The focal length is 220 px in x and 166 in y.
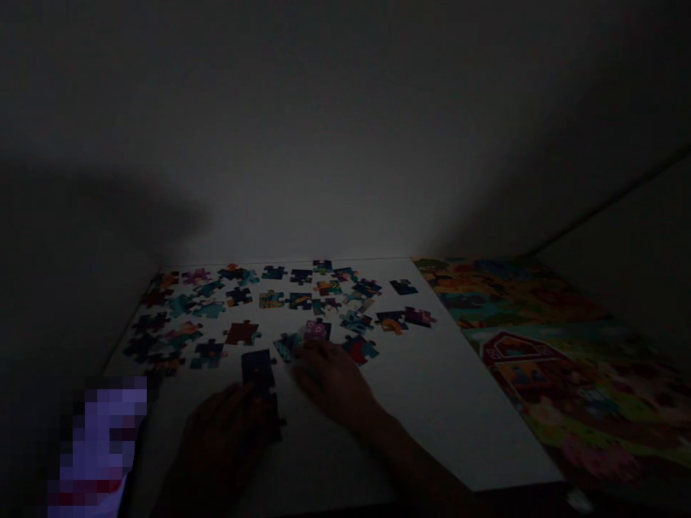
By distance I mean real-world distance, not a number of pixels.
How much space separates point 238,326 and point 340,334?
17.9 centimetres

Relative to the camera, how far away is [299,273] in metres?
0.490

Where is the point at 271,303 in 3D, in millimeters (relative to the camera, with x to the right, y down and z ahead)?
(-144, 115, 416)

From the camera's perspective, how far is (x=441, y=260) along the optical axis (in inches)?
23.77

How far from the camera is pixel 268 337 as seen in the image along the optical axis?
14.23 inches

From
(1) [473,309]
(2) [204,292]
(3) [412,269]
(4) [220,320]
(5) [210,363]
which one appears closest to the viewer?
(5) [210,363]

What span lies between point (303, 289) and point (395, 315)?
0.188 meters

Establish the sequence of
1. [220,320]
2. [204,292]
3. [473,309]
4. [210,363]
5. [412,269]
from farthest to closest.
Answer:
[412,269], [473,309], [204,292], [220,320], [210,363]

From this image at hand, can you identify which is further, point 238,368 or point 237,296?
point 237,296

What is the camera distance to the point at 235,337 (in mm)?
350

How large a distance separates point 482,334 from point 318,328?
29.0 cm

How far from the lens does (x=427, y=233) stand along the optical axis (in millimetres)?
617

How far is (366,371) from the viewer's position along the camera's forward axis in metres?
0.351

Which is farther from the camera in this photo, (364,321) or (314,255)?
(314,255)

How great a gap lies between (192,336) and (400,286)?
421 mm

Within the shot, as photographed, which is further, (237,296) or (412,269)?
(412,269)

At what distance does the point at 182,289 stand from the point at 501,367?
59.1 cm

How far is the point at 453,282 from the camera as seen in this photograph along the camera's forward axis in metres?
0.548

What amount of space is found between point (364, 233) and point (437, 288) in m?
0.232

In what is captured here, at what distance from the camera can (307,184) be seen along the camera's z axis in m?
0.547

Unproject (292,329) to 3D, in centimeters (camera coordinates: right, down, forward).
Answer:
(-9.4, 16.4, 38.2)

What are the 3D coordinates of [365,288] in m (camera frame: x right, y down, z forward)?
(0.038, 0.082, 0.488)

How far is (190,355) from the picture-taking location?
315mm
